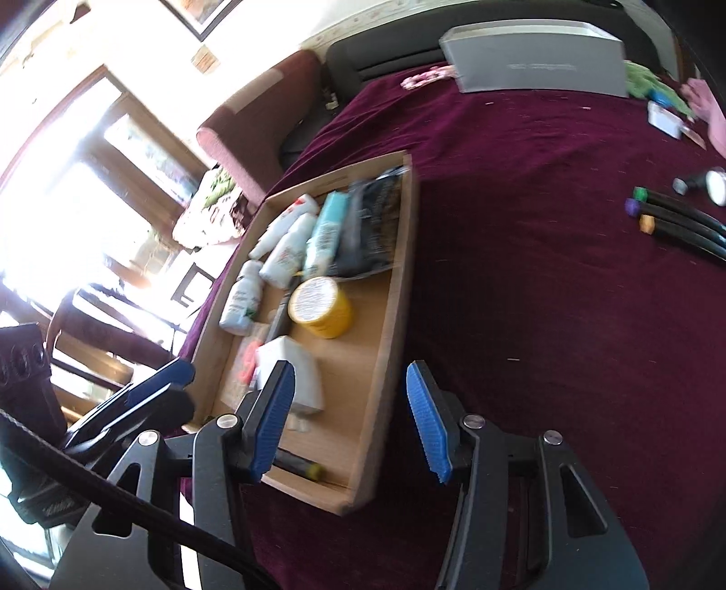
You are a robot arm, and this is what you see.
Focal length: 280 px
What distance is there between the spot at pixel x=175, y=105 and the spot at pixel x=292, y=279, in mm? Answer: 3048 millimetres
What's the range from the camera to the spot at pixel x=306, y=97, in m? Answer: 1.268 metres
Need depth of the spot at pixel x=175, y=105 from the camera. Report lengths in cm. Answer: 189.9 centimetres
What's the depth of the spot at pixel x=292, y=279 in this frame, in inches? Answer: 10.2 inches
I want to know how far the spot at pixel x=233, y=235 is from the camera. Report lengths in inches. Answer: 67.4 inches
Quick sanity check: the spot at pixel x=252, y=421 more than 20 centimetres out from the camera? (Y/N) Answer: N
